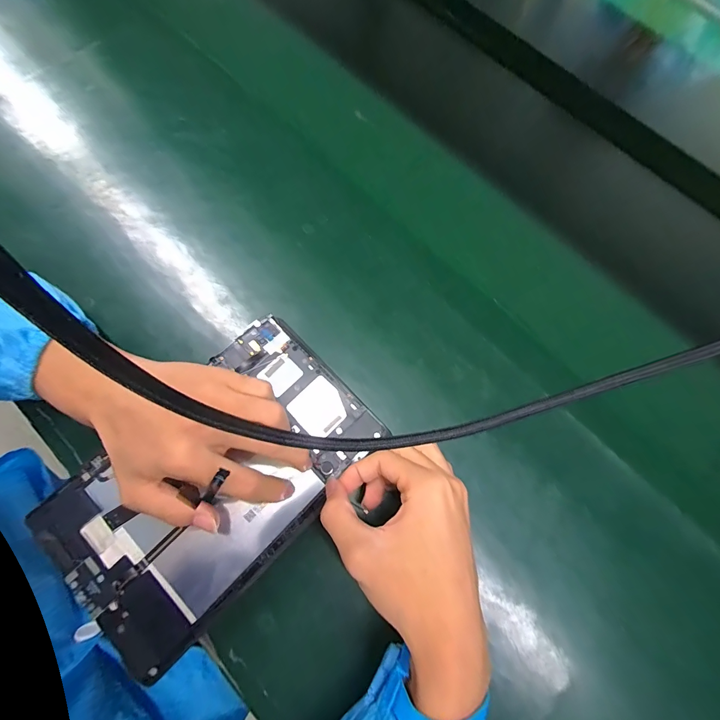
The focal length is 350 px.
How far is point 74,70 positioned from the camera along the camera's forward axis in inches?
16.92

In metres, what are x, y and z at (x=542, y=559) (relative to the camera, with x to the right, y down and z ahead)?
(0.158, 0.173, 0.307)

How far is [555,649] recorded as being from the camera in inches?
11.09

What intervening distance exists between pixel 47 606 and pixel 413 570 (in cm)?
31.4

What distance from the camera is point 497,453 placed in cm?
32.5

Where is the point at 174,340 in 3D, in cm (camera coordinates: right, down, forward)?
(-17.7, -1.9, 33.7)

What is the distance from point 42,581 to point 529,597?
414 mm

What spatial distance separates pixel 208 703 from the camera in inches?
15.15

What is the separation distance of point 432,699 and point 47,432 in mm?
354

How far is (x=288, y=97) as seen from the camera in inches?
17.21

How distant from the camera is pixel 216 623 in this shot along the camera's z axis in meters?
0.267

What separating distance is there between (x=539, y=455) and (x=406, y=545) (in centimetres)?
17.6

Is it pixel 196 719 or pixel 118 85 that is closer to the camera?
pixel 196 719

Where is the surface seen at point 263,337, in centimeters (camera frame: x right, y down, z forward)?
(-8.6, -2.0, 31.6)

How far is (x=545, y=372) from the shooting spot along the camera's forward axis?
0.350 m

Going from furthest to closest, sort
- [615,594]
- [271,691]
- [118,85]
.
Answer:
[118,85], [615,594], [271,691]

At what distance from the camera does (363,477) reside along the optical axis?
0.271m

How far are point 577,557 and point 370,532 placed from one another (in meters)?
0.213

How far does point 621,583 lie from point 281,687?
296 mm

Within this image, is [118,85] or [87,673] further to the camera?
[118,85]

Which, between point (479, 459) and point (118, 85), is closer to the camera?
point (479, 459)

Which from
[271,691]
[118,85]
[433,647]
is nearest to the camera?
[433,647]

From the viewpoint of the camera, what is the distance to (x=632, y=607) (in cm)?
31.0
